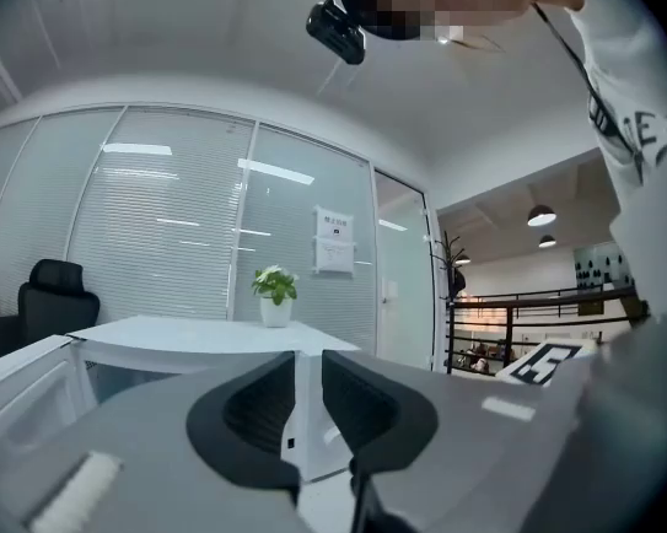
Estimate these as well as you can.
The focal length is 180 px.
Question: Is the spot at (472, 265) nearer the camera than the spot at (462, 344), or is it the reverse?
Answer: The spot at (462, 344).

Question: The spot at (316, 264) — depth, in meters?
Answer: 1.27 m.

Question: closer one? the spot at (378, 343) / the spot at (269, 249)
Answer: The spot at (269, 249).

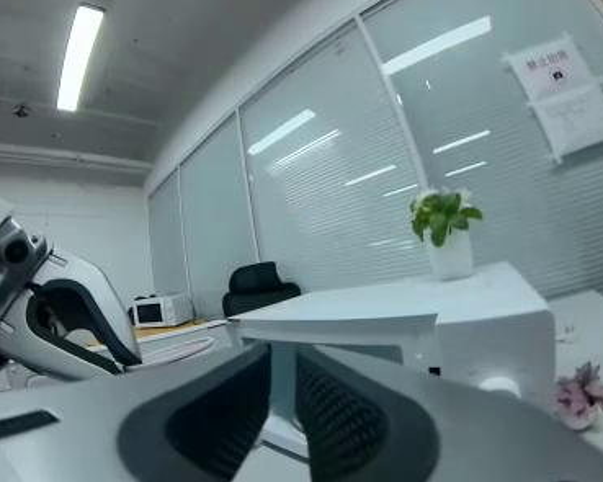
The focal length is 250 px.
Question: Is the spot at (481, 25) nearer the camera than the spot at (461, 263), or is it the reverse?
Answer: The spot at (461, 263).

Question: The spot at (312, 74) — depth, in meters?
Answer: 1.32 m.

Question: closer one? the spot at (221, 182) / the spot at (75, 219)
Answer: The spot at (221, 182).

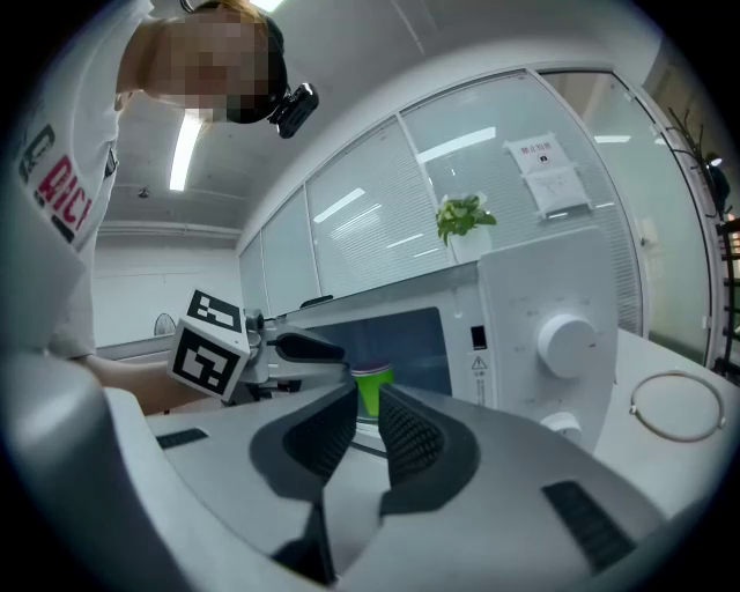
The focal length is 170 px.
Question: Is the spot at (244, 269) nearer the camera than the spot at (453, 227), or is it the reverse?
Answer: The spot at (453, 227).

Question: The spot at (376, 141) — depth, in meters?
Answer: 1.12 m.

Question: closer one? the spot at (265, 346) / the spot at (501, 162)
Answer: The spot at (265, 346).

